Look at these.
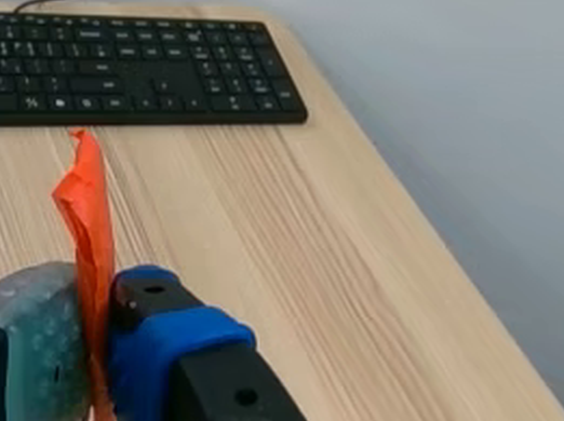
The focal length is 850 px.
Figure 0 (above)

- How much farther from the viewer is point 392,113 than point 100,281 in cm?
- Roughly 67.5 centimeters.
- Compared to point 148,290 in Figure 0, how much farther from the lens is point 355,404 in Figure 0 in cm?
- It's 35.6 centimeters deeper.
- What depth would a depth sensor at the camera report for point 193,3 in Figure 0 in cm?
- Roughly 78.5 centimeters.
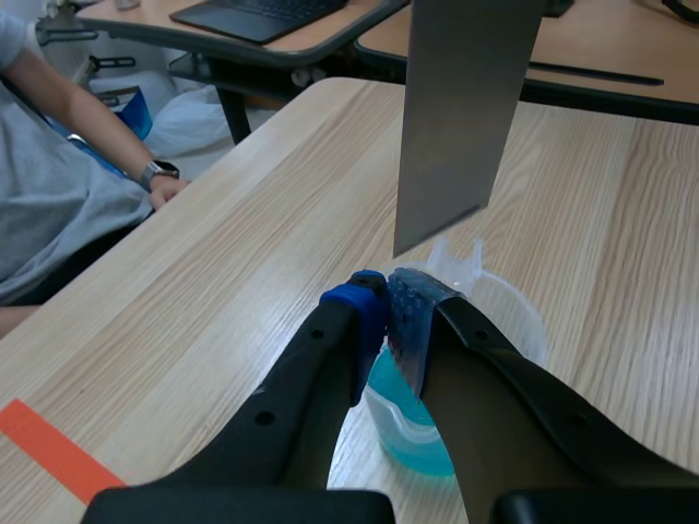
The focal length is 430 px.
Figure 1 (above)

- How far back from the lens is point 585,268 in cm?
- 32.9 centimeters from the camera.
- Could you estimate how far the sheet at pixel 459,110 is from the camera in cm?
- 11.9 centimeters or so.
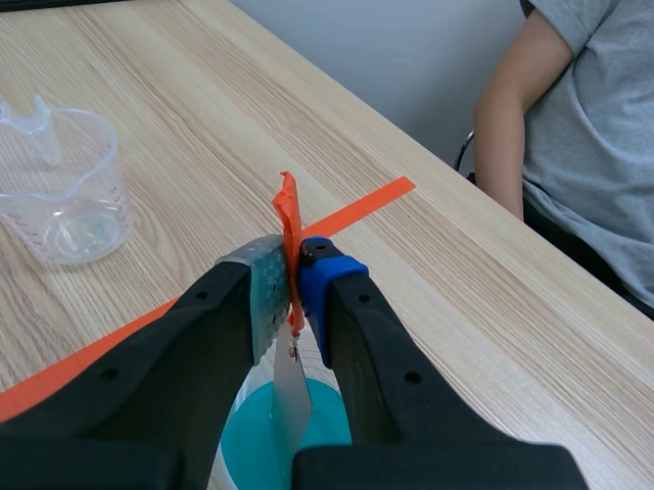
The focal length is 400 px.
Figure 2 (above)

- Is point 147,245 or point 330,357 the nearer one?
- It looks like point 330,357 is nearer.
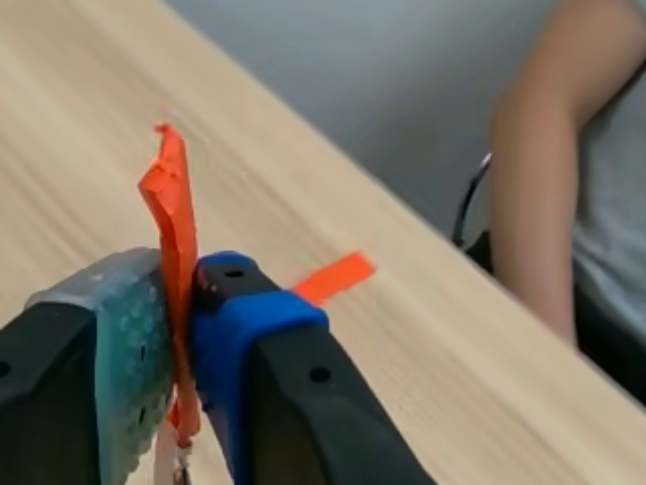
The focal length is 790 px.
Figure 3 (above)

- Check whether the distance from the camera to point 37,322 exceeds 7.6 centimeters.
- yes
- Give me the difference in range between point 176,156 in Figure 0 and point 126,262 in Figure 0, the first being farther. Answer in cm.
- Around 8.6 centimeters, I think.
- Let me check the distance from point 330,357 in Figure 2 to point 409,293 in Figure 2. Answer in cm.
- It's about 24.8 centimeters.
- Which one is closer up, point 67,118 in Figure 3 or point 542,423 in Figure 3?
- Point 542,423 in Figure 3, it seems.
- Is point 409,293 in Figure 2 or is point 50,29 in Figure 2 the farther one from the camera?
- Point 50,29 in Figure 2, it's more distant.
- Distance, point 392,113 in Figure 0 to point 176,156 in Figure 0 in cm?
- My estimate is 27.4 centimeters.
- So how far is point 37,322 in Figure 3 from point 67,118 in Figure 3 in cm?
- It's about 45.0 centimeters.
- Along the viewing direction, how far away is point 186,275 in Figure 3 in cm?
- 12.0 centimeters from the camera.
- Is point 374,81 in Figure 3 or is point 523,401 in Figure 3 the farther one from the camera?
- point 374,81 in Figure 3
